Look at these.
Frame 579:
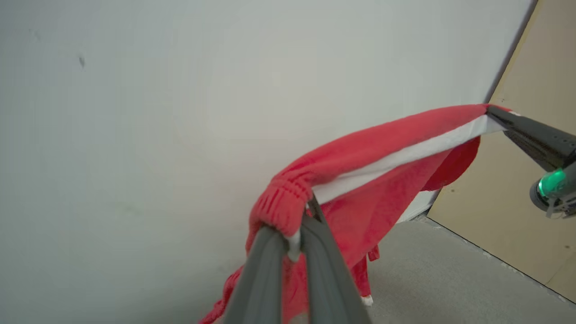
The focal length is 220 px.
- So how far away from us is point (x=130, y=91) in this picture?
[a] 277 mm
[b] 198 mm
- b
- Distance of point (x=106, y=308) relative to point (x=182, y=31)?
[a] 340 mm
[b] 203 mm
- a
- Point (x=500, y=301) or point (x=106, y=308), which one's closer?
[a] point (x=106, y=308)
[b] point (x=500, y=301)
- a
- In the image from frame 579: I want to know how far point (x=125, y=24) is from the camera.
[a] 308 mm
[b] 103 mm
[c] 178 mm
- c
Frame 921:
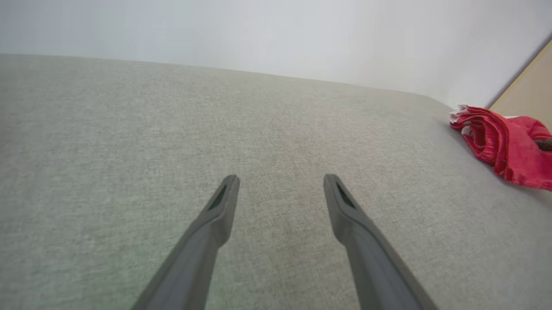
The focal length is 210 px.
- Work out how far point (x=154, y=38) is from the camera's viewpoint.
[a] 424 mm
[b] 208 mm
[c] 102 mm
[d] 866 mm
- a
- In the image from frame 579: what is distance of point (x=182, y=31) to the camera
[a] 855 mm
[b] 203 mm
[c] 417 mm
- b
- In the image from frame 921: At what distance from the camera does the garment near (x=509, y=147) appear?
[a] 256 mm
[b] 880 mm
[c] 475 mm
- a
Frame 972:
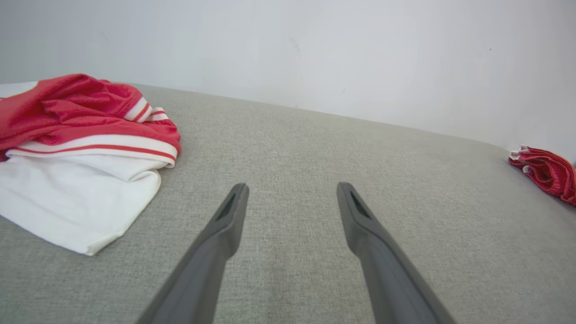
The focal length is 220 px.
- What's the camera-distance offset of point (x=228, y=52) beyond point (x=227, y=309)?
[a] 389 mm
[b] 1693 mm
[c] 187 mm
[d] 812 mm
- a
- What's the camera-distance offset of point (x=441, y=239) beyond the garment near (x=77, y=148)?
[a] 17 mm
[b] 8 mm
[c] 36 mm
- c
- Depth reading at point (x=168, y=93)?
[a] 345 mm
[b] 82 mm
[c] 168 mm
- a
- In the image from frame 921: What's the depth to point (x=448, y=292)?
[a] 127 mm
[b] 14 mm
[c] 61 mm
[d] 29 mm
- a
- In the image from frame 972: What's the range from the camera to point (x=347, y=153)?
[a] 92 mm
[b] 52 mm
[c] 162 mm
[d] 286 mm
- d
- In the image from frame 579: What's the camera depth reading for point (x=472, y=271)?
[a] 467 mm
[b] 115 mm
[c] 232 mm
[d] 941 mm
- a
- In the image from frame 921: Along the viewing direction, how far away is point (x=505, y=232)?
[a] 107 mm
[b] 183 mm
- b
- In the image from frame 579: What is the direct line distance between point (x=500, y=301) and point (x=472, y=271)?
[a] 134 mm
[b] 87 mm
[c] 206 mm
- b
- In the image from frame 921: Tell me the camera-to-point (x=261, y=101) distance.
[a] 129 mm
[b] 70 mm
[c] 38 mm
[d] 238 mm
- d
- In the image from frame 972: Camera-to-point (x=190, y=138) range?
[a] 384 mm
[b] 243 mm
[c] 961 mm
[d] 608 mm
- b
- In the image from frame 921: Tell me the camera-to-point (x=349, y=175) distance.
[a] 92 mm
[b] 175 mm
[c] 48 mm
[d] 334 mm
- b
